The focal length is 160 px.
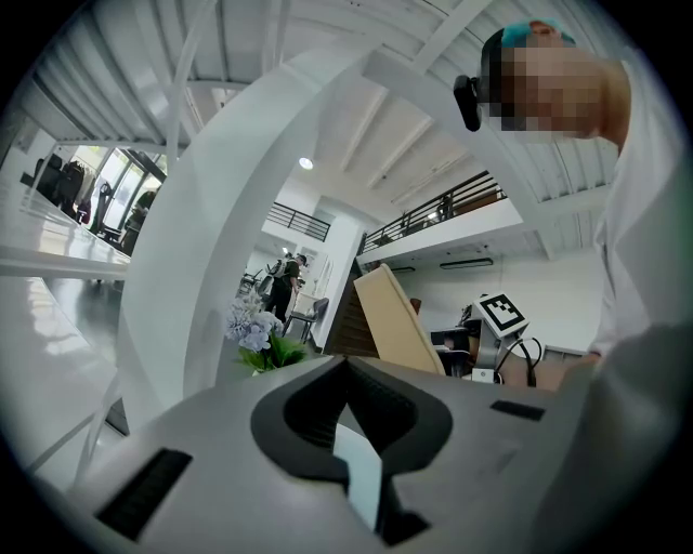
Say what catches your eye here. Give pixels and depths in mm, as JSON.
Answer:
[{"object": "container", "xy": [394, 326], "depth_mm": 150}]

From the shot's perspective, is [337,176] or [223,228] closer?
[223,228]

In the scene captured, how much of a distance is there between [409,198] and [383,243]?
2.034m

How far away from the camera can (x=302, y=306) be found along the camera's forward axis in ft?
9.058

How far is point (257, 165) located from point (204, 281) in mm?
273

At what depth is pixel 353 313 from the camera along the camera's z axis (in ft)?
11.265

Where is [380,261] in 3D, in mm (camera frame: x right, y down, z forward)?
(1078, -471, 4899)

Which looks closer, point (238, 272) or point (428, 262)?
point (238, 272)

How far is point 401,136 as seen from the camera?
3.642 m

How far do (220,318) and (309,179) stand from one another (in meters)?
6.285

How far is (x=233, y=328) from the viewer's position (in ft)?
0.879

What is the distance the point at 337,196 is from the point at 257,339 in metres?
6.145

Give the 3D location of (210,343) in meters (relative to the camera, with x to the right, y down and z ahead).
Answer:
(-0.365, 0.182, 0.352)

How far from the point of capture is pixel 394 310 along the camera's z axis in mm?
155

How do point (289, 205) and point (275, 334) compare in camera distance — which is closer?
point (275, 334)

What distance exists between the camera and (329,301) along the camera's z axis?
2.537 metres

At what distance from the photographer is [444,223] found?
8.882 feet

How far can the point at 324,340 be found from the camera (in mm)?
2292
